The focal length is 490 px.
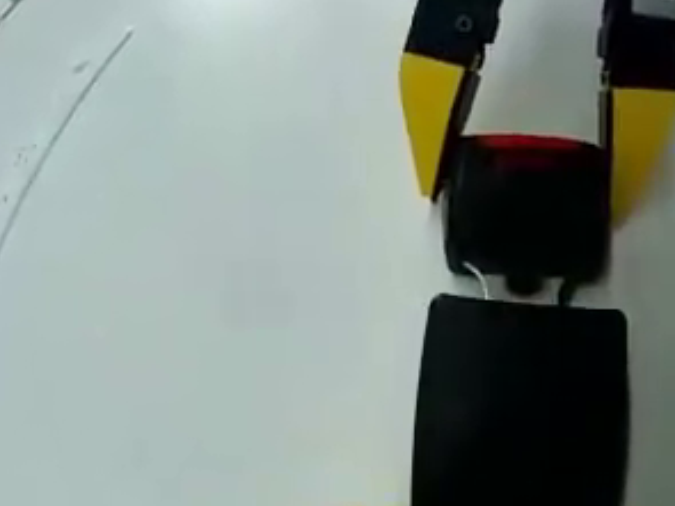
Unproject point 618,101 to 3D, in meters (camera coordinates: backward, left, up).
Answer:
(-0.124, -0.082, 0.048)

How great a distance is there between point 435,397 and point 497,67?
6.23 inches

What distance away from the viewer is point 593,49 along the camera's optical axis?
0.635 feet

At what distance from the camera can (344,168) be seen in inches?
7.46

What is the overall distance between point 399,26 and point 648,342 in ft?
0.639

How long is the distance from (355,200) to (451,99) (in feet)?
0.171

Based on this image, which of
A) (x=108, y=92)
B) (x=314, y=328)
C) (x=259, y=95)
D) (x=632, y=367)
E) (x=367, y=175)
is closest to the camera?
(x=632, y=367)

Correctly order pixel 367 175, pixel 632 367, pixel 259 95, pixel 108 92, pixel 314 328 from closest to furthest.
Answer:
pixel 632 367 < pixel 314 328 < pixel 367 175 < pixel 259 95 < pixel 108 92

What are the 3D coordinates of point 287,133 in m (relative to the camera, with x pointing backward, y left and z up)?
(-0.209, 0.024, 0.051)

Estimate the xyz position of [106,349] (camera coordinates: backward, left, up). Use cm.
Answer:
(-18.0, 9.7, -3.5)

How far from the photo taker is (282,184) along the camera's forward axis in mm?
194

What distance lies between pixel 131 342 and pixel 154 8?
0.289 metres

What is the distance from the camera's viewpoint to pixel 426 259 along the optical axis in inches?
6.26

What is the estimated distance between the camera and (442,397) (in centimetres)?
10.5

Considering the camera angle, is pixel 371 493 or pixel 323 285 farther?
pixel 323 285

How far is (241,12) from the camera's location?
286mm

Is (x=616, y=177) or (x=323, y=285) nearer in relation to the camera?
(x=616, y=177)

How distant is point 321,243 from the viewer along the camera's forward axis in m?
0.174

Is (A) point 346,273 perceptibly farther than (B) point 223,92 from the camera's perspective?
No

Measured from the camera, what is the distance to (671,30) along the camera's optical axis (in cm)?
11.1

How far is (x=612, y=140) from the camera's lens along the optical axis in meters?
0.130

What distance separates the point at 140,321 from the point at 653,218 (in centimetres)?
19.7

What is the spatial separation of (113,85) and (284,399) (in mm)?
250
